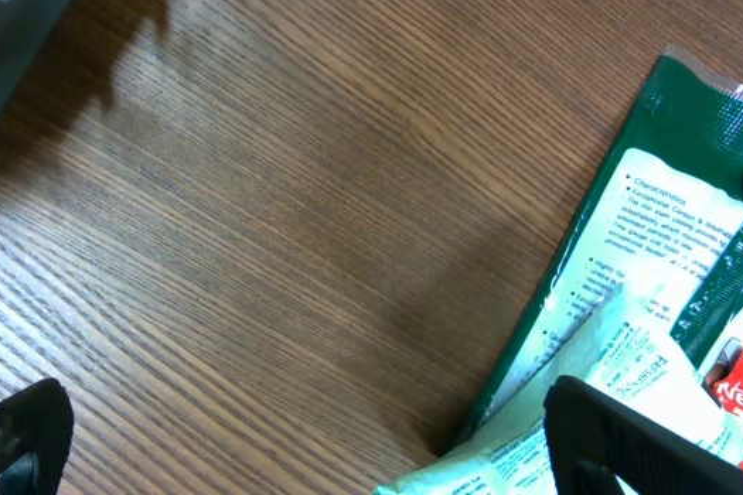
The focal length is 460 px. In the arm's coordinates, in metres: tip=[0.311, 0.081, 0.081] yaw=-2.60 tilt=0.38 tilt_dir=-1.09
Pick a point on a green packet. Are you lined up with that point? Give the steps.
Green packet: pixel (664, 212)
Going straight down, the gripper lands at: (303, 306)
Gap right in the picture ~ 0.138 m
Gap up in the picture ~ 0.039 m
Picture right, in the arm's axes = (cos(yaw), sin(yaw)) = (cos(-2.60), sin(-2.60)) = (-0.857, -0.516)
Picture up, in the arm's axes = (-sin(yaw), cos(yaw)) = (0.516, -0.857)
Move = gap right * picture right + gap up * picture up = 0.138 * (-0.857, -0.516) + 0.039 * (0.516, -0.857) = (-0.098, -0.105) m
New position = tip + move = (0.311, 0.081) + (-0.098, -0.105) = (0.213, -0.024) m
Length of the move = sqrt((-0.098)**2 + (-0.105)**2) = 0.144 m
Lined up (within 0.02 m)? 0.144 >= 0.02, so no
